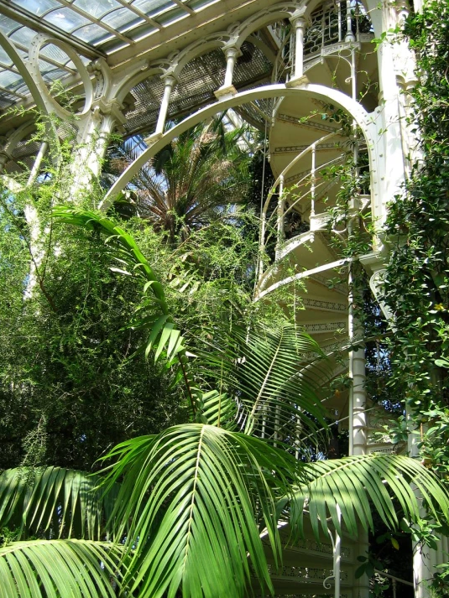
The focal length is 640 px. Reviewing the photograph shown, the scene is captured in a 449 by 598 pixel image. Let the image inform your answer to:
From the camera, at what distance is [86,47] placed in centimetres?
857

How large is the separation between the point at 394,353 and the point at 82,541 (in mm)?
2499

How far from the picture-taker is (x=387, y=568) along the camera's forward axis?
841cm

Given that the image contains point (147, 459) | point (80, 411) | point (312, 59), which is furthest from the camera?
point (312, 59)

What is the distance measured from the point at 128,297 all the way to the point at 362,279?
7.23ft

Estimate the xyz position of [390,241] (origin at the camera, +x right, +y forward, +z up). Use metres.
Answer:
(1.29, 4.95, 0.44)

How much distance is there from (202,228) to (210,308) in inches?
32.6

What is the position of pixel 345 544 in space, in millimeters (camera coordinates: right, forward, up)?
(999, 5261, -2033)

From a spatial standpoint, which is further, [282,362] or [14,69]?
[14,69]

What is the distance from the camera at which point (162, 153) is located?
12.2 metres

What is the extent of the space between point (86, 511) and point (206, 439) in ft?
4.03

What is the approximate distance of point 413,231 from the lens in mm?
4628

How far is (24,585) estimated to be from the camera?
95.0 inches

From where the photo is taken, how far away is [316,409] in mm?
4445

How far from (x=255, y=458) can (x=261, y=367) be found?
5.44 ft

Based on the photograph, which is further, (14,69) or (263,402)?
(14,69)

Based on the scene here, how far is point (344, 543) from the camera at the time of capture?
524 cm

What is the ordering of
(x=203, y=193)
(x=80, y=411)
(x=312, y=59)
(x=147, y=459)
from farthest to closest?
1. (x=203, y=193)
2. (x=312, y=59)
3. (x=80, y=411)
4. (x=147, y=459)

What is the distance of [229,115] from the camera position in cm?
1427

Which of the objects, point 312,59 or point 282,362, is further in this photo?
point 312,59

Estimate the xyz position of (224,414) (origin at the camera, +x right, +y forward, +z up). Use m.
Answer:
(0.00, 4.08, -0.74)

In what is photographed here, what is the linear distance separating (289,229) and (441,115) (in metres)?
5.24

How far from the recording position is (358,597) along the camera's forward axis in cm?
519
